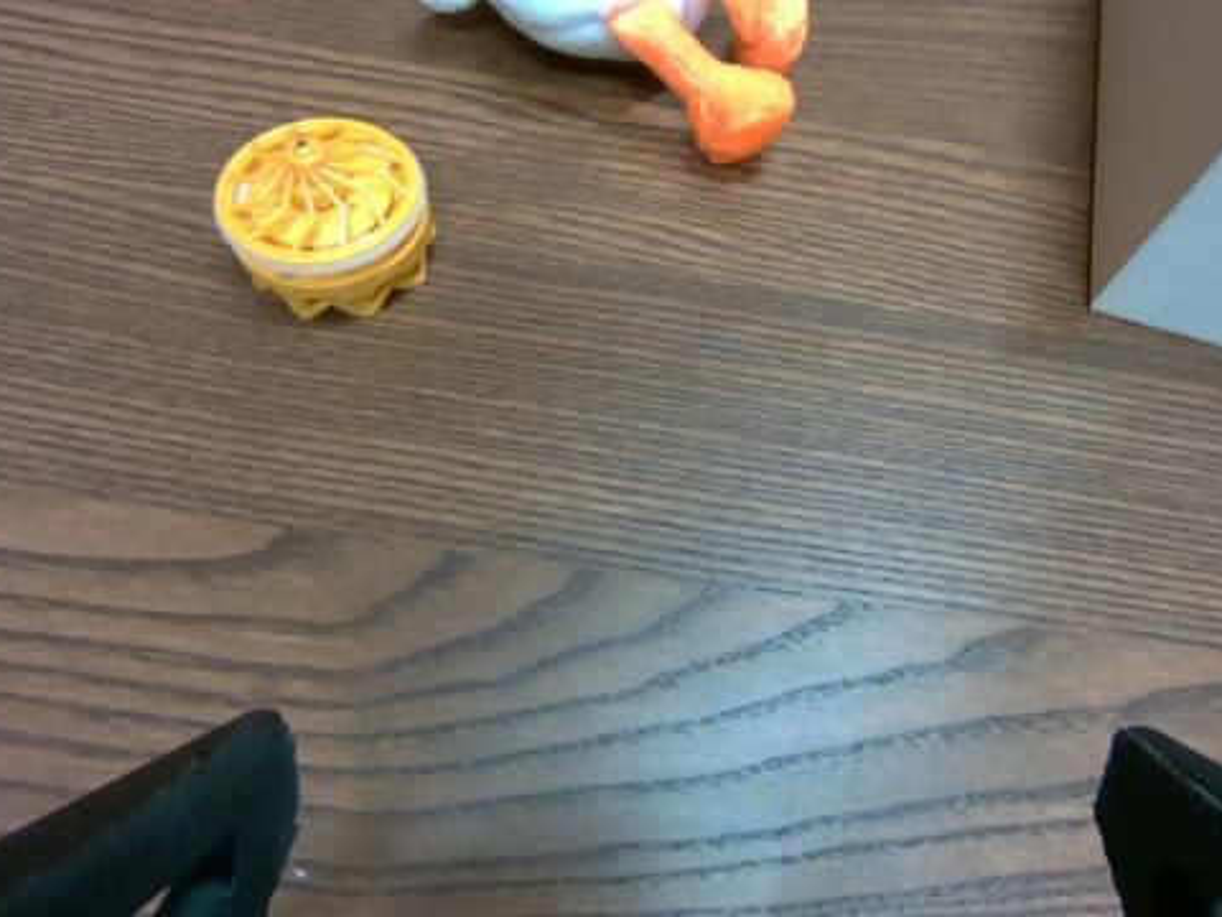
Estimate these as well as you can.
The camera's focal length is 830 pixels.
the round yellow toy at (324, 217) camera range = 202 millimeters
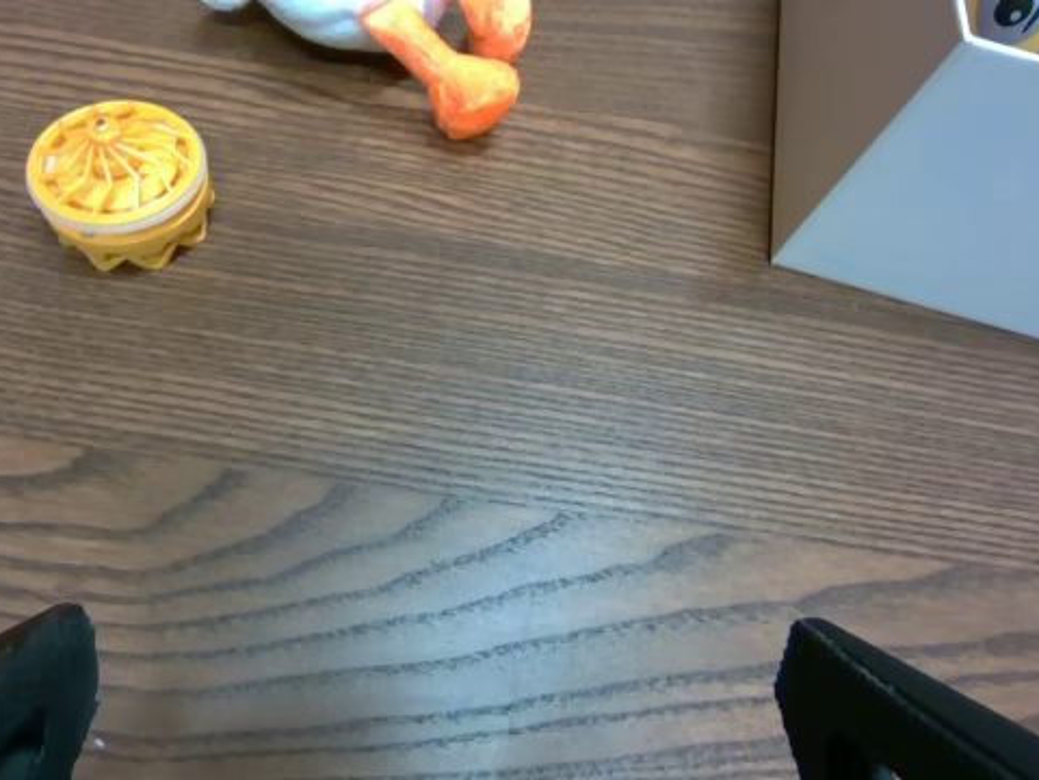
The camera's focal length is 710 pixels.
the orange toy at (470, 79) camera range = 237 millimeters
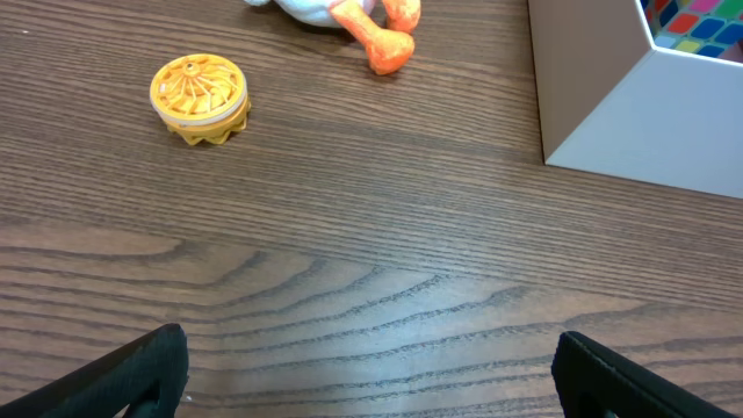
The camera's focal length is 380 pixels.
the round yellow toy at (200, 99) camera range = 202 millimeters
